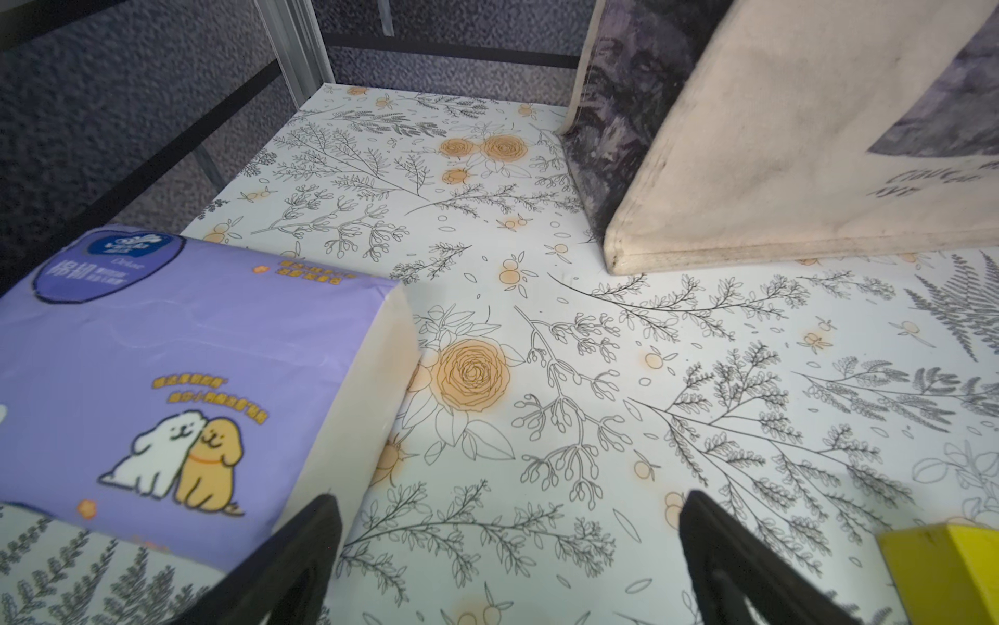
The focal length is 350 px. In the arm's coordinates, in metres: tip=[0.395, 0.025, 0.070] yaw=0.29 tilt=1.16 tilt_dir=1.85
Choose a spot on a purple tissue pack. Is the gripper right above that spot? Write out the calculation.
Purple tissue pack: at (162, 378)
Spot straight below the gripper: (500, 543)
Offset right in the image ≈ -0.104 m
Offset up in the image ≈ 0.030 m
Image right, in the arm's axes = (cos(yaw), sin(yaw)) = (cos(0.29), sin(0.29)) = (0.958, 0.286)
Image up, in the arm's axes = (-sin(yaw), cos(yaw)) = (-0.286, 0.958)
Move = offset right * image right + offset up * image up = -0.104 * (0.958, 0.286) + 0.030 * (-0.286, 0.958) = (-0.108, -0.001) m
New position = tip + move = (0.395, 0.025) + (-0.108, -0.001) = (0.287, 0.024) m
Distance to move = sqrt((-0.108)^2 + (-0.001)^2) = 0.108 m
Lined up (within 0.02 m)? 0.108 >= 0.02, so no
